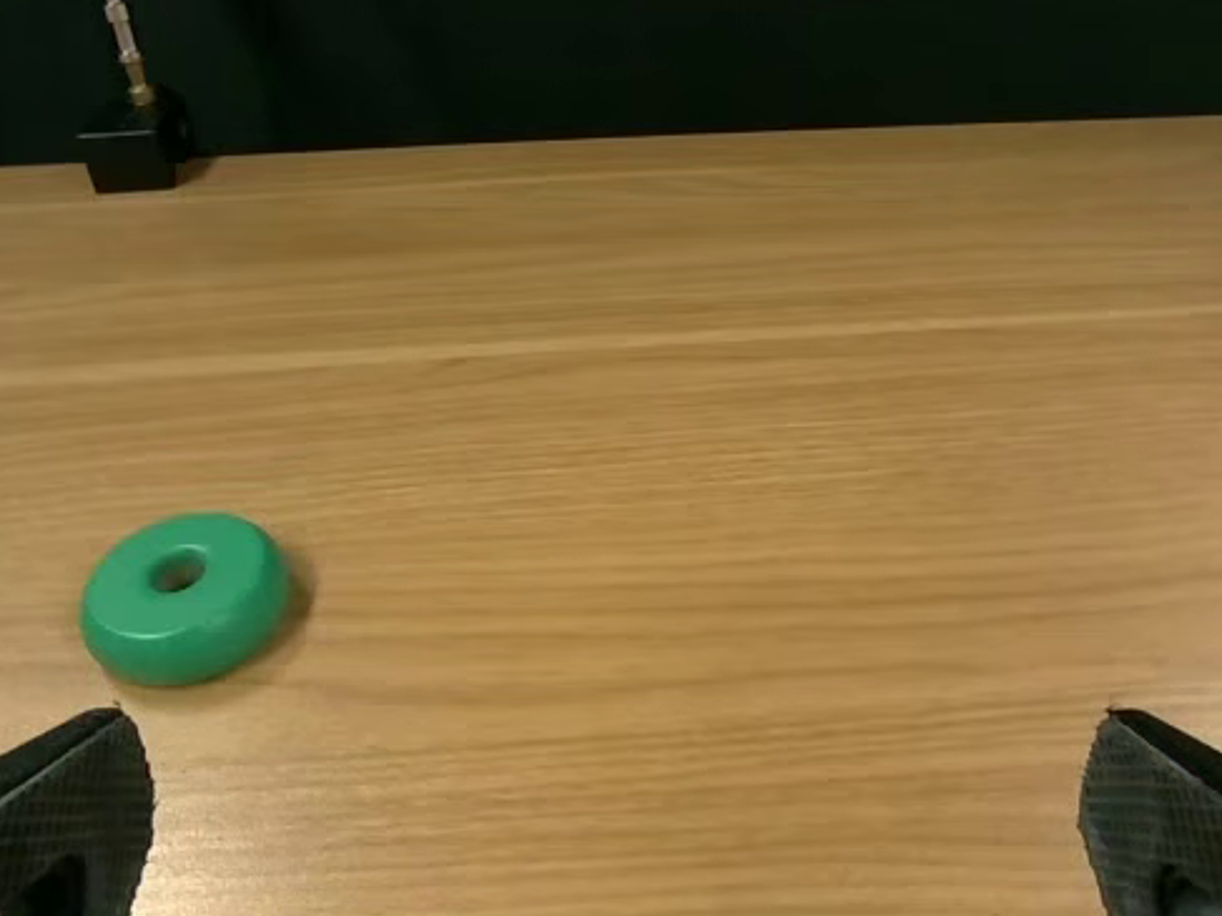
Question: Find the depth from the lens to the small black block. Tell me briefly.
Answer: 54.4 cm from the camera.

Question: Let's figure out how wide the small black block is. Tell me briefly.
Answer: Probably around 6.7 cm.

